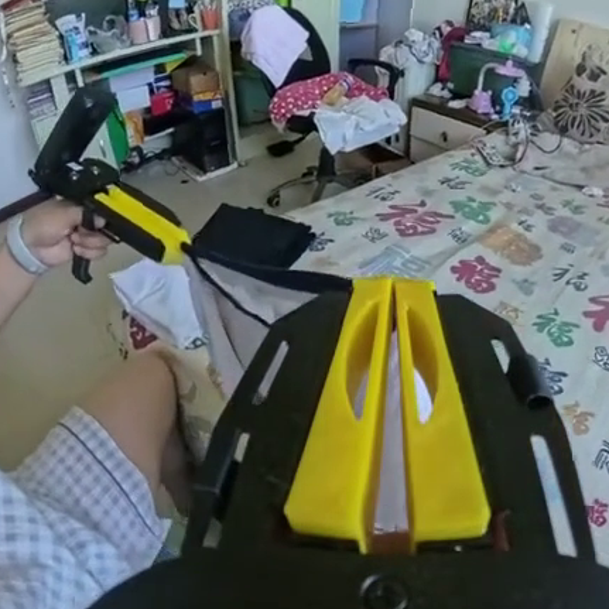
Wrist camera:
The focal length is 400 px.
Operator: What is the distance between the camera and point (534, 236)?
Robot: 99.5 cm
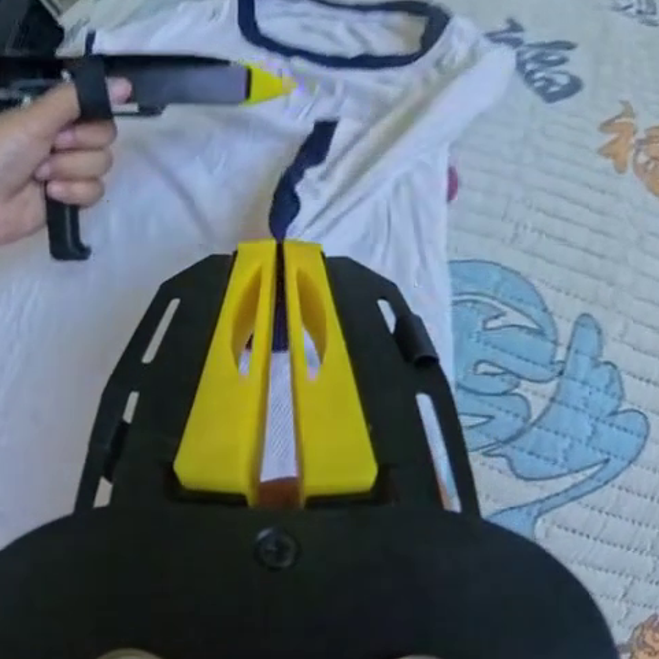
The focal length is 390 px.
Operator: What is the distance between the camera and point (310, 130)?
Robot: 23.4 cm
